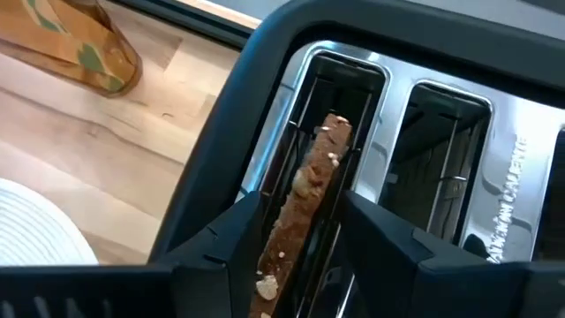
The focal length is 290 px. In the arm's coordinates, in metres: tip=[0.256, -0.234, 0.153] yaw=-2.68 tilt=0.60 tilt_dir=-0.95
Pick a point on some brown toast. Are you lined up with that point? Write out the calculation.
Brown toast: at (305, 208)
Where the gripper would land, going straight down: (310, 208)
Error right in the picture ≈ -0.001 m
Error up in the picture ≈ 0.000 m
Picture right, in the arm's axes = (cos(yaw), sin(yaw)) = (cos(-2.68), sin(-2.68)) = (-0.895, -0.445)
Picture up, in the arm's axes = (-sin(yaw), cos(yaw)) = (0.445, -0.895)
Move = error right · picture right + error up · picture up = -0.001 · (-0.895, -0.445) + 0.000 · (0.445, -0.895) = (0.001, 0.000) m
Goal = tip + move = (0.256, -0.234) + (0.001, 0.000) = (0.257, -0.234) m
Distance to move = √(0.001² + 0.000²) = 0.001 m
Lined up (within 0.02 m)? 0.001 < 0.02, so yes
